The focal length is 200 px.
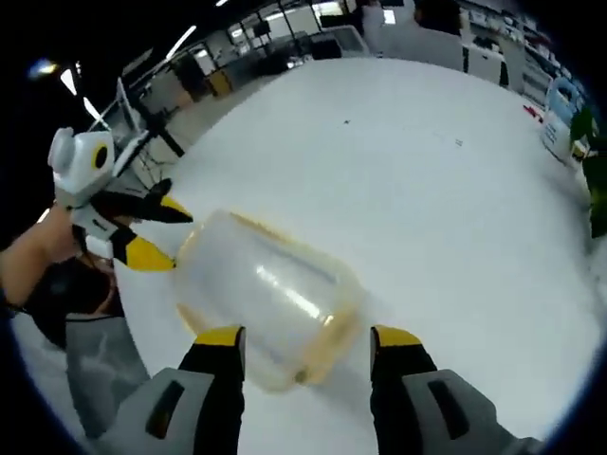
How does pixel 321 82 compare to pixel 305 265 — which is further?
pixel 321 82

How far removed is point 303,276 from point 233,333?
5.13 inches

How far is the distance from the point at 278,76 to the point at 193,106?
254.5cm

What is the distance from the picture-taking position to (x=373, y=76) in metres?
0.453

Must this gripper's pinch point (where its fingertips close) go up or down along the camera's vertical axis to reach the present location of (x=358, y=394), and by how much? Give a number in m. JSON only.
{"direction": "down", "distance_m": 0.095}

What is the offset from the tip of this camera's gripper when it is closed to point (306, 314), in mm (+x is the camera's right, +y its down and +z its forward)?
(-11, 27, 67)

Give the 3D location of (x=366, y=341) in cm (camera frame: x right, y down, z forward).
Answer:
(5.6, 10.2, 16.3)

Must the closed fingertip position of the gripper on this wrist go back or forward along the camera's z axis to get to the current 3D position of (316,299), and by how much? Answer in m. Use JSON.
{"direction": "forward", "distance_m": 0.072}

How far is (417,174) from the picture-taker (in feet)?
0.769

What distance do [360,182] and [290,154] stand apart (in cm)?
14.6

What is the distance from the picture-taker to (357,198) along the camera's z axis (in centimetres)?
24.5

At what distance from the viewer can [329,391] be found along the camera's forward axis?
14.7cm

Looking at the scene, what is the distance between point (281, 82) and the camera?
631mm

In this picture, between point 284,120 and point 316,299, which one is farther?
point 284,120

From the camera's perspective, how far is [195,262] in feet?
0.912

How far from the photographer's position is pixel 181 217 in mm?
208

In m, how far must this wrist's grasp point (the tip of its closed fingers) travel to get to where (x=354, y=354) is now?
0.075

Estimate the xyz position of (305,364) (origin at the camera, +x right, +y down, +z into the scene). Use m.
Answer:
(-0.001, 0.129, 0.167)

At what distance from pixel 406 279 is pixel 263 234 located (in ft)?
0.600

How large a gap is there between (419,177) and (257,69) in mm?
5161

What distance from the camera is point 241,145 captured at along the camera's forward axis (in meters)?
0.415

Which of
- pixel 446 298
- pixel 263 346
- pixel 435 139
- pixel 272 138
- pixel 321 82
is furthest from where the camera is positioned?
pixel 321 82

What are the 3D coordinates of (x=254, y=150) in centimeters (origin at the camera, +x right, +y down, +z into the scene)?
(-10.7, -17.3, 38.1)

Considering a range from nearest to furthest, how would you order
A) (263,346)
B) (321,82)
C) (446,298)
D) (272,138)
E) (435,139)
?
(446,298)
(263,346)
(435,139)
(272,138)
(321,82)

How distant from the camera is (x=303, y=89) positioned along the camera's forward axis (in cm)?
50.7

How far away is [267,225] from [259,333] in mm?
140

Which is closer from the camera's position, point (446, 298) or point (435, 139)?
point (446, 298)
